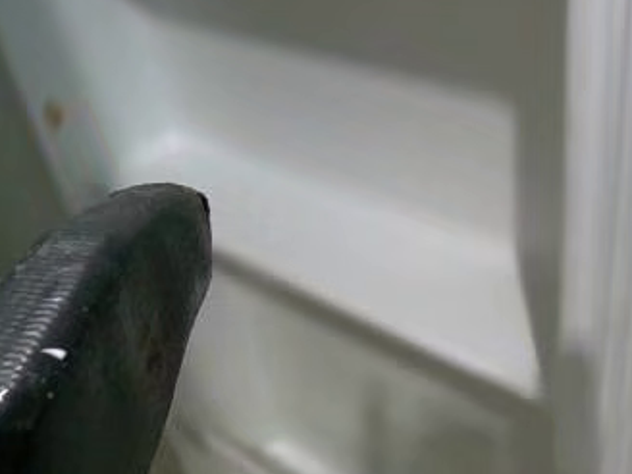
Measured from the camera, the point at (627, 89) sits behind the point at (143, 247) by 133 mm.
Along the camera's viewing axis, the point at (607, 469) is 312 mm out.
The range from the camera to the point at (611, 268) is 254 mm.
